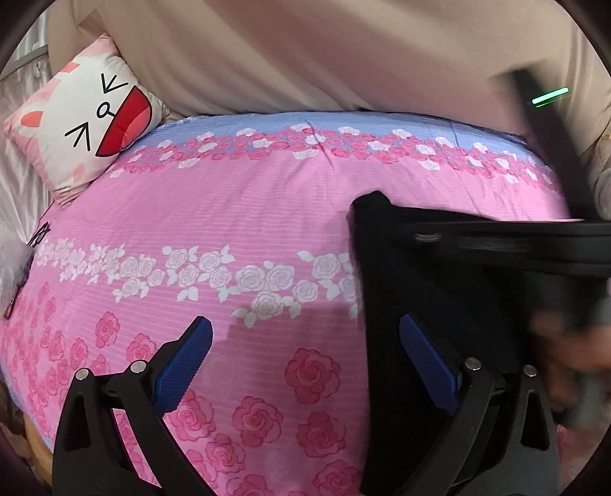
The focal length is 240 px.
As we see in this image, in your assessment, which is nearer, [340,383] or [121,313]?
[340,383]

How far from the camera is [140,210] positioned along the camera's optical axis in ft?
0.89

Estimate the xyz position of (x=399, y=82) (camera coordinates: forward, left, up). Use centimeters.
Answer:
(33.3, -17.7, 31.0)

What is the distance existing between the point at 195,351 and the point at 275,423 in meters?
0.08

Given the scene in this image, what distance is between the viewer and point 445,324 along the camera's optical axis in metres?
0.15

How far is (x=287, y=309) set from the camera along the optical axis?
0.18 metres

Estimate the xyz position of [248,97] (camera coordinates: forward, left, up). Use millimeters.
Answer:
(426, 122, 329)

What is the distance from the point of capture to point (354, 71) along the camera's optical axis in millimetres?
336

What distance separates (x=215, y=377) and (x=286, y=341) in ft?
0.20

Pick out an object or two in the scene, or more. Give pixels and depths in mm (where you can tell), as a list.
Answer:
- pale curtain [15, 183]
- pink bedspread [229, 214]: 252 mm
- black pants [439, 290]: 167 mm

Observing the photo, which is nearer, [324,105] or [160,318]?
[160,318]

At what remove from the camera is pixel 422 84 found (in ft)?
1.05

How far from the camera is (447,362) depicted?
0.221ft

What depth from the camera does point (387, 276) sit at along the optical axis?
0.18 m

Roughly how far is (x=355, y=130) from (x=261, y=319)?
37.5cm

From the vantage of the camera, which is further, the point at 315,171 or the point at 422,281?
the point at 315,171

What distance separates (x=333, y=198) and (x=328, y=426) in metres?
0.22

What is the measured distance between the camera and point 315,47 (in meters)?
0.30
